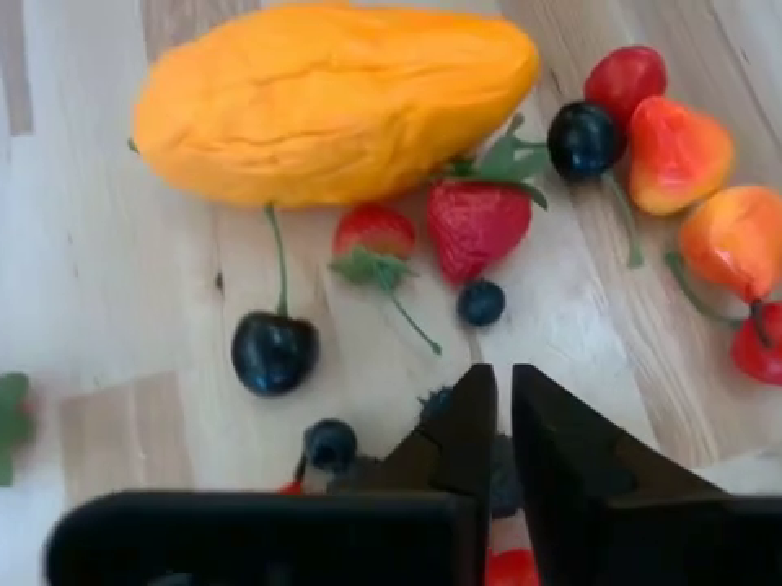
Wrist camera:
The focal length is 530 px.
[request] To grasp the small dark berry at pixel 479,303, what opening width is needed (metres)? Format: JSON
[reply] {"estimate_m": 0.014}
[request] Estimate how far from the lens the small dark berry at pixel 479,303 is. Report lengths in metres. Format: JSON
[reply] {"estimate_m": 0.162}
